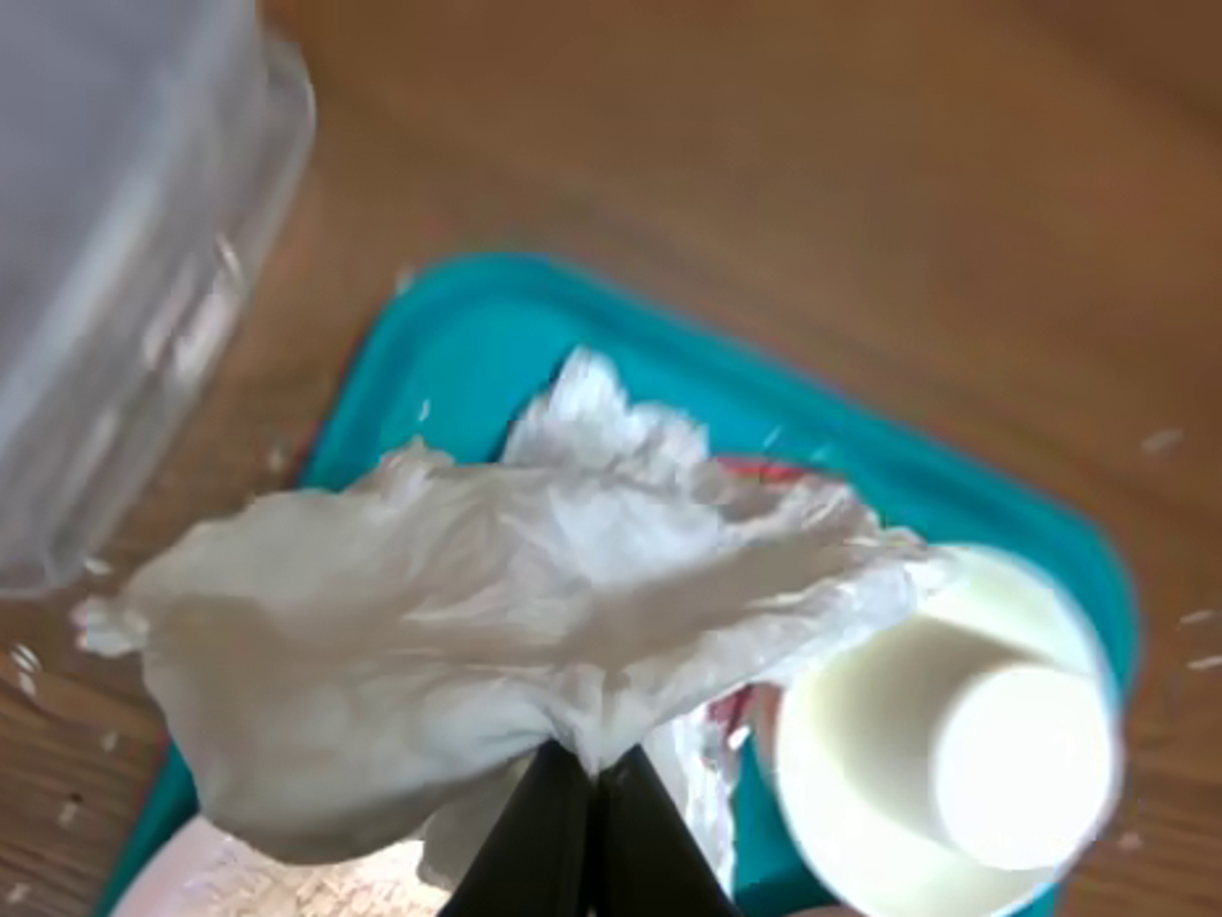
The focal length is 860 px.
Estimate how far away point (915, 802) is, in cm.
23.3
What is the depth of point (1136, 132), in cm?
35.0
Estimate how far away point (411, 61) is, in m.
0.289
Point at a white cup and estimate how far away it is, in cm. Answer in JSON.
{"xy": [950, 750], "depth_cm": 22.3}
